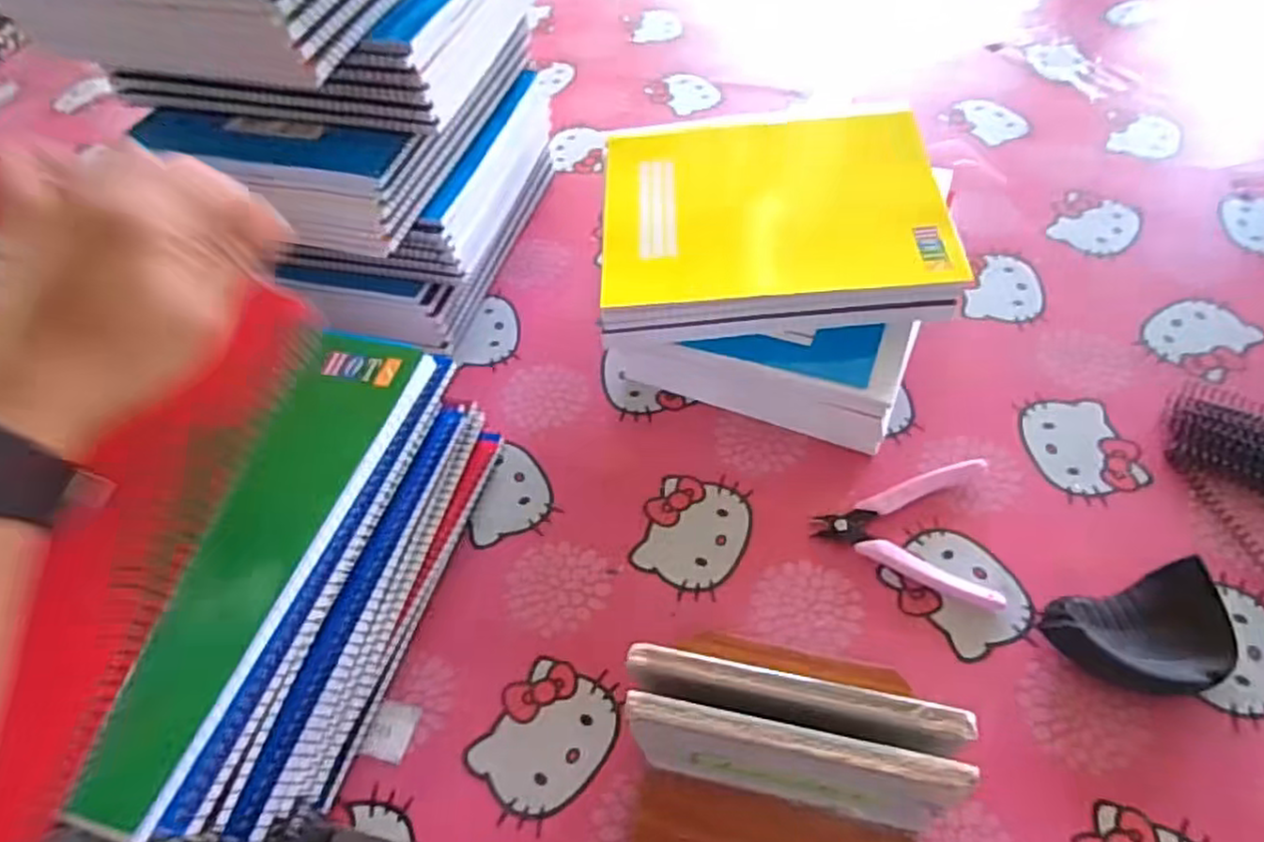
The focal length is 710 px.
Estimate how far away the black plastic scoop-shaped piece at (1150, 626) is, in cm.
41.1
